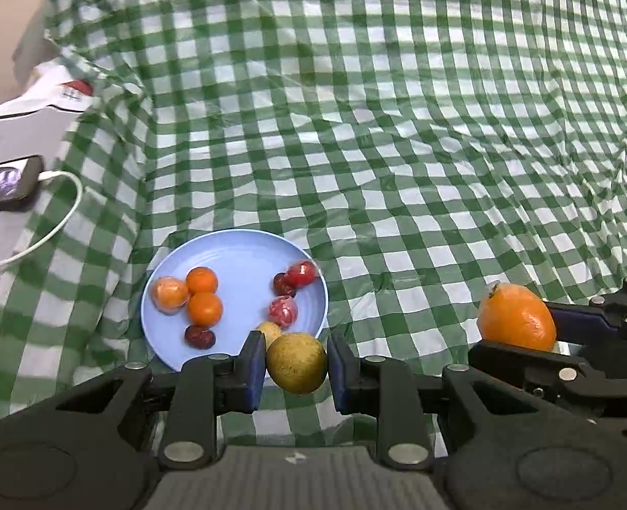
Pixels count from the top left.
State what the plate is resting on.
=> The plate is on a green-and-white checked cloth.
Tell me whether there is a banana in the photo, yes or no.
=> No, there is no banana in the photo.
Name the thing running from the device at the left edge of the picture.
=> A white cable
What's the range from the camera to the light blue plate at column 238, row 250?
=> 45.8 cm
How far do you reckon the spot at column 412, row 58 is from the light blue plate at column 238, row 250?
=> 53.6 cm
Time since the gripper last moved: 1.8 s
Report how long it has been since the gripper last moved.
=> 1.8 s
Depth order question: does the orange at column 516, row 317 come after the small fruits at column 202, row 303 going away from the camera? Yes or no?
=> No
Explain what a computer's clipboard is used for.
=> It temporarily holds copied or cut data so that it can be pasted elsewhere.
